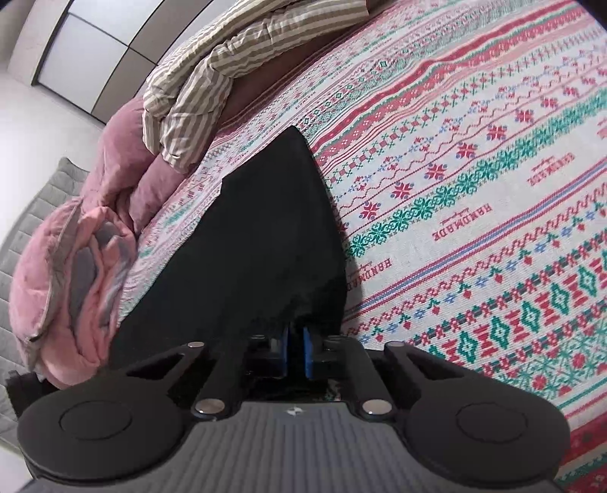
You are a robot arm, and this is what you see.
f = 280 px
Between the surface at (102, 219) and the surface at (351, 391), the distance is 0.873 m.
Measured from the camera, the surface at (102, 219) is 0.687 m away.
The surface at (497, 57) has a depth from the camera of 0.150 m.
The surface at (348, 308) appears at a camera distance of 0.172 m.
